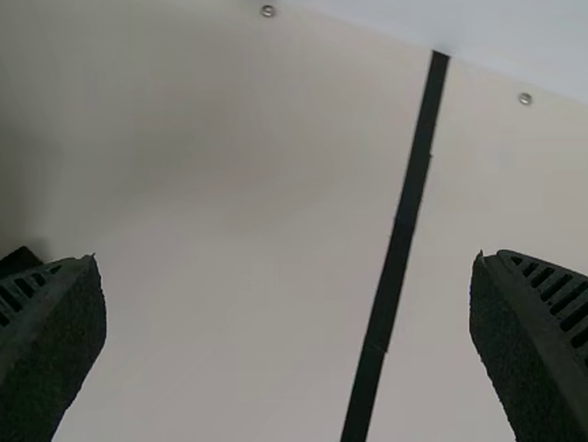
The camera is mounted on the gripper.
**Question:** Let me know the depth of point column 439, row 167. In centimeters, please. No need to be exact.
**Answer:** ~46 centimetres

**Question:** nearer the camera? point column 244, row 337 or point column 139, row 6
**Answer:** point column 244, row 337

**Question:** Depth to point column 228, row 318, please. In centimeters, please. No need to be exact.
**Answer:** ~39 centimetres

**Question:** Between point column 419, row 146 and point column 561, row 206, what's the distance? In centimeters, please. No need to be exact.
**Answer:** ~14 centimetres

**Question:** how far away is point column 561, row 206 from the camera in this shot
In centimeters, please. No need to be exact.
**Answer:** ~46 centimetres

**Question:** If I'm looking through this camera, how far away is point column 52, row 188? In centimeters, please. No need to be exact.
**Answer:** ~41 centimetres

